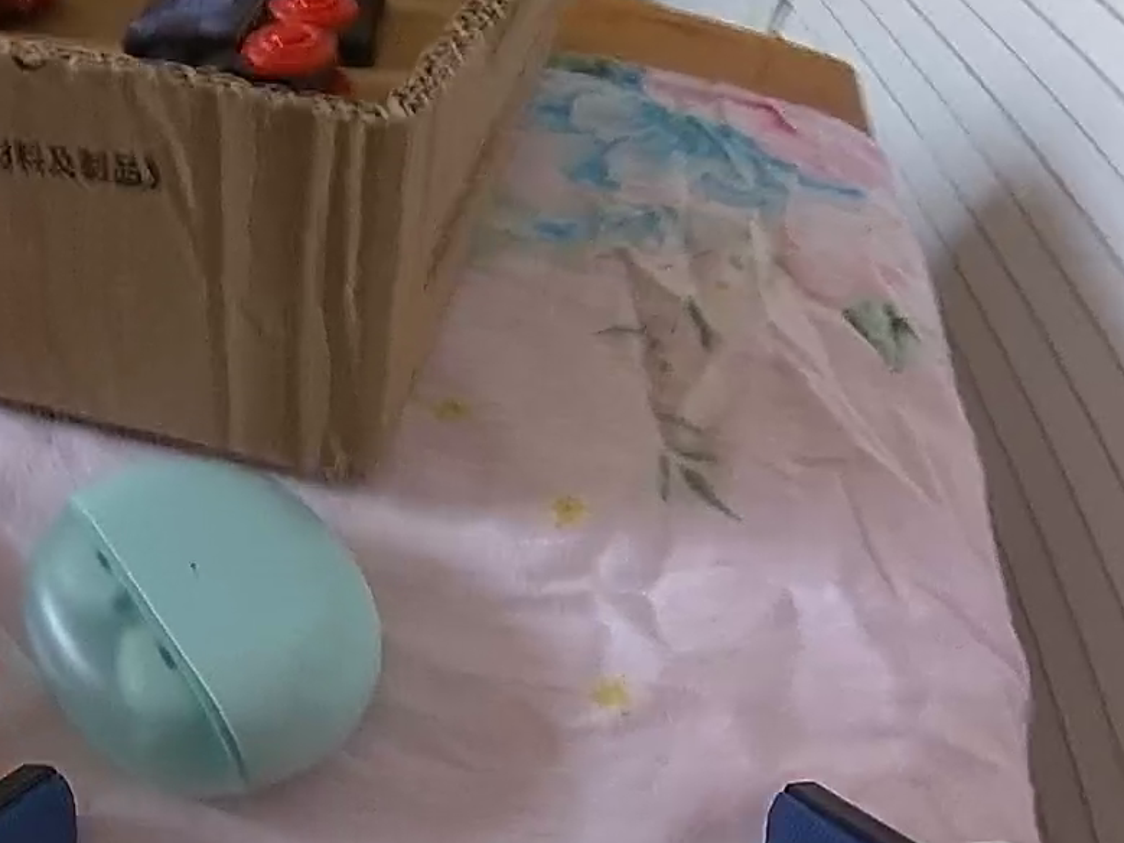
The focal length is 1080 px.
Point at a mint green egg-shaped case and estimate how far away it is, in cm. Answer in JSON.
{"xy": [204, 630], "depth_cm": 14.9}
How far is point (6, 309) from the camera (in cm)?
17.5
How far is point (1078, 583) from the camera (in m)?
0.345
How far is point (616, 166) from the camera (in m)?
0.278
